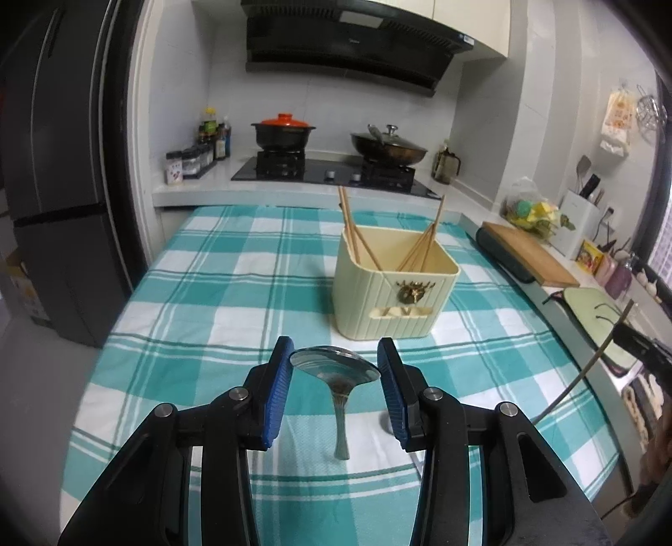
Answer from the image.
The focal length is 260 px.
Prompt: How far into the scene is point (366, 341), counting from the camera?
Response: Point (366, 341) sits about 379 mm away.

Prompt: How far into the scene is point (515, 99), counting from the camera?
Response: Point (515, 99) sits about 655 mm away.

Prompt: How far into the scene is point (149, 230), counting from the camera?
Response: Point (149, 230) sits about 655 mm away.

Prompt: How far into the scene is point (163, 370), counting from the camera?
Response: Point (163, 370) sits about 275 mm away.

Prompt: How far into the scene is point (242, 123), counting from the camera?
Response: Point (242, 123) sits about 1033 mm away.

Prompt: How far into the scene is point (139, 203), counting from the camera?
Response: Point (139, 203) sits about 585 mm away.

Prompt: Depth reading at point (217, 212)?
Response: Depth: 665 mm.

